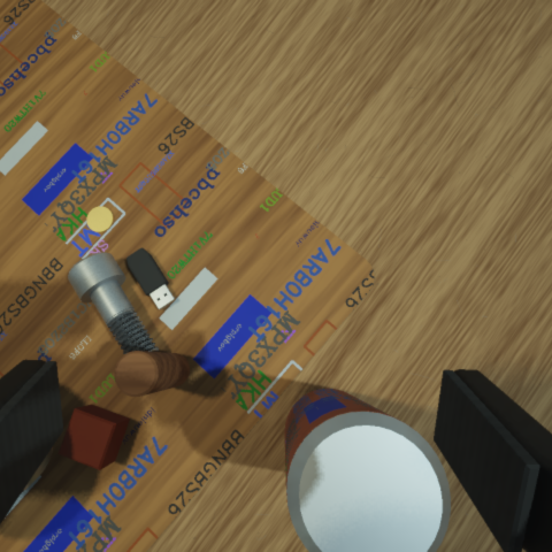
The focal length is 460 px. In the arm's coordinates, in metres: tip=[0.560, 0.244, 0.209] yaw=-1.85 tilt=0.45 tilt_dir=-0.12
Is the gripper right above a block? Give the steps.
Block: at (93, 436)
Going straight down, the gripper lands at: (269, 374)
Offset right in the image ≈ -0.100 m
Offset up in the image ≈ -0.037 m
Image right, in the arm's axes = (cos(yaw), sin(yaw)) = (cos(-1.85), sin(-1.85)) = (-0.276, -0.961)
Image up, in the arm's axes = (-sin(yaw), cos(yaw)) = (0.961, -0.276)
Move = offset right × image right + offset up × image up = -0.100 × (-0.276, -0.961) + (-0.037) × (0.961, -0.276) = (-0.008, 0.106) m
Target = tip + move = (0.560, 0.244) + (-0.008, 0.106) = (0.552, 0.350) m
Distance to move = √((-0.008)² + 0.106²) = 0.106 m
Lined up (within 0.02 m)? 0.106 ≥ 0.02, so no
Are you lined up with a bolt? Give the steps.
Bolt: at (110, 300)
Going straight down, the gripper lands at: (269, 374)
Offset right in the image ≈ -0.096 m
Offset up in the image ≈ 0.042 m
Image right, in the arm's axes = (cos(yaw), sin(yaw)) = (cos(-1.85), sin(-1.85)) = (-0.276, -0.961)
Image up, in the arm's axes = (-sin(yaw), cos(yaw)) = (0.961, -0.276)
Move = offset right × image right + offset up × image up = -0.096 × (-0.276, -0.961) + 0.042 × (0.961, -0.276) = (0.067, 0.081) m
Target = tip + move = (0.560, 0.244) + (0.067, 0.081) = (0.627, 0.325) m
Distance to move = √(0.067² + 0.081²) = 0.105 m
Lined up (within 0.02 m)? 0.105 ≥ 0.02, so no
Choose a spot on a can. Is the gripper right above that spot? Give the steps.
Can: at (361, 478)
Going straight down, the gripper lands at: (269, 374)
Offset right in the image ≈ 0.033 m
Offset up in the image ≈ -0.028 m
Image right, in the arm's axes = (cos(yaw), sin(yaw)) = (cos(-1.85), sin(-1.85)) = (-0.276, -0.961)
Image up, in the arm's axes = (-sin(yaw), cos(yaw)) = (0.961, -0.276)
Move = offset right × image right + offset up × image up = 0.033 × (-0.276, -0.961) + (-0.028) × (0.961, -0.276) = (-0.036, -0.024) m
Target = tip + move = (0.560, 0.244) + (-0.036, -0.024) = (0.524, 0.220) m
Distance to move = √((-0.036)² + (-0.024)²) = 0.043 m
Lined up (within 0.02 m)? 0.043 ≥ 0.02, so no
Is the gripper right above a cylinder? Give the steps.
Cylinder: at (150, 372)
Going straight down, the gripper lands at: (269, 374)
Offset right in the image ≈ -0.055 m
Offset up in the image ≈ 0.002 m
Image right, in the arm's axes = (cos(yaw), sin(yaw)) = (cos(-1.85), sin(-1.85)) = (-0.276, -0.961)
Image up, in the arm's axes = (-sin(yaw), cos(yaw)) = (0.961, -0.276)
Move = offset right × image right + offset up × image up = -0.055 × (-0.276, -0.961) + 0.002 × (0.961, -0.276) = (0.017, 0.052) m
Target = tip + move = (0.560, 0.244) + (0.017, 0.052) = (0.577, 0.296) m
Distance to move = √(0.017² + 0.052²) = 0.055 m
Lined up (within 0.02 m)? 0.055 ≥ 0.02, so no
